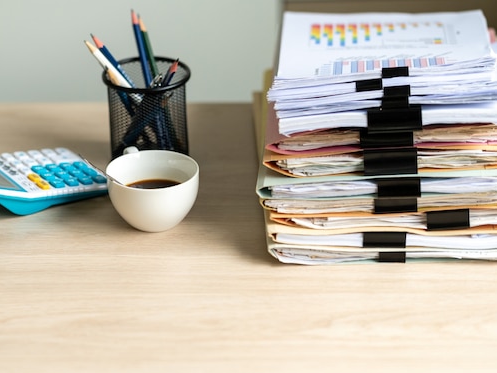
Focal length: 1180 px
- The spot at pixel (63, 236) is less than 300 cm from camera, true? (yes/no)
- yes
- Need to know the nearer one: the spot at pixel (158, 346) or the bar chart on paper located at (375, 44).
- the spot at pixel (158, 346)
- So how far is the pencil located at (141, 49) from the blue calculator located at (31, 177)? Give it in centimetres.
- approximately 18 cm
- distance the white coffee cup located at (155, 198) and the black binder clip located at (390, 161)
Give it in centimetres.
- approximately 22 cm
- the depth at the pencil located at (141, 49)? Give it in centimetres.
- approximately 125 cm
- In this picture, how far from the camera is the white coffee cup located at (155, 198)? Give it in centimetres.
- approximately 111 cm
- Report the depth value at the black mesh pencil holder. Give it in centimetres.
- approximately 121 cm
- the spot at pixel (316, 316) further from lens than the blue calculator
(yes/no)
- no
